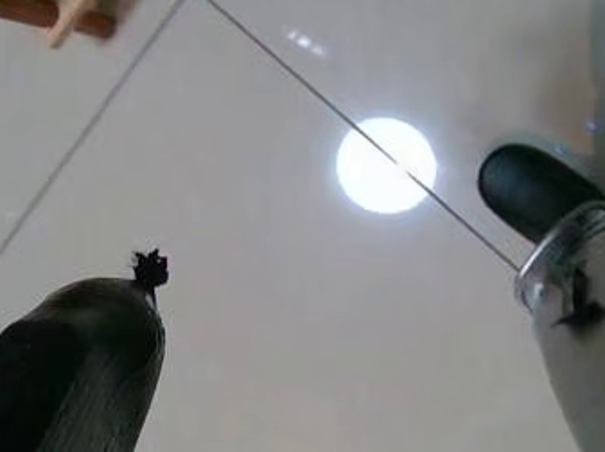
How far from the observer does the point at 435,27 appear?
2.078 ft

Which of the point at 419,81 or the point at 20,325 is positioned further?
the point at 419,81

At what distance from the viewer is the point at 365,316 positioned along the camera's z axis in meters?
0.699

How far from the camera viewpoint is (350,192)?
680 millimetres

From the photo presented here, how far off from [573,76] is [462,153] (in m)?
0.114

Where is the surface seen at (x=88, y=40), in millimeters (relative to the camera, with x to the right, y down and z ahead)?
(-205, -178, 714)

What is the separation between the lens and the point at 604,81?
608mm

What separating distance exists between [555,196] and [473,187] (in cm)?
7.6

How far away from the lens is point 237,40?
0.678m

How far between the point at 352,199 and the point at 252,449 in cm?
28.5

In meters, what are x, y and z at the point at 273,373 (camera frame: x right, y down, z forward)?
(-0.029, 0.149, 0.735)

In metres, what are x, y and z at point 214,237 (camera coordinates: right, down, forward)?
(-0.086, 0.012, 0.721)

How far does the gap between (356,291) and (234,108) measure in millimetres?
207

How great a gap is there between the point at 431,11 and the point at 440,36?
2.3cm

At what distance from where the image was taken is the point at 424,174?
66.1 centimetres

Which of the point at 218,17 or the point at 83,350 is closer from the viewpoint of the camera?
the point at 83,350

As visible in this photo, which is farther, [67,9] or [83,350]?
[67,9]

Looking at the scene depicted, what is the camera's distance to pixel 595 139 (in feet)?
2.029

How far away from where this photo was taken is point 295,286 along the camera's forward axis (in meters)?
0.711

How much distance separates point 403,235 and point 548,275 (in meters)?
0.402

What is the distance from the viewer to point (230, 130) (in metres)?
0.697
